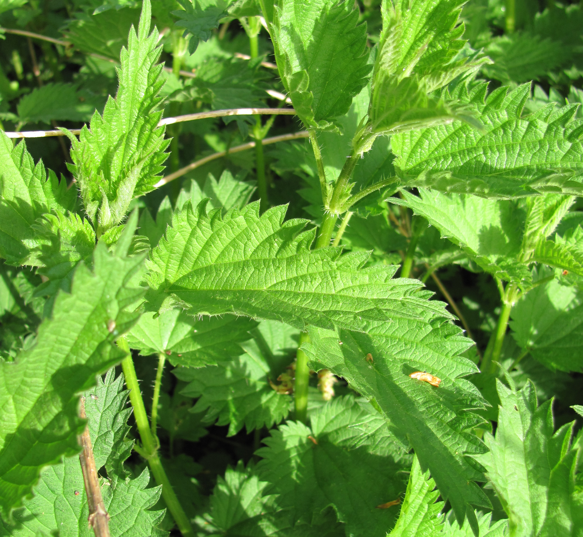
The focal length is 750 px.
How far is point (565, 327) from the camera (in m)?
0.274
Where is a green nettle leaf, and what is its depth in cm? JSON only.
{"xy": [272, 272], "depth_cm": 20.8}
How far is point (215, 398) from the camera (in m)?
0.257
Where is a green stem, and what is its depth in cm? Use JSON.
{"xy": [257, 129], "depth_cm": 29.9}
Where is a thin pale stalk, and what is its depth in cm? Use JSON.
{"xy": [169, 119], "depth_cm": 24.6}
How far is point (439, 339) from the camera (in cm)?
22.0
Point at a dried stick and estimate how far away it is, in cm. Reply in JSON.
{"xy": [93, 483], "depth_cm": 18.2}
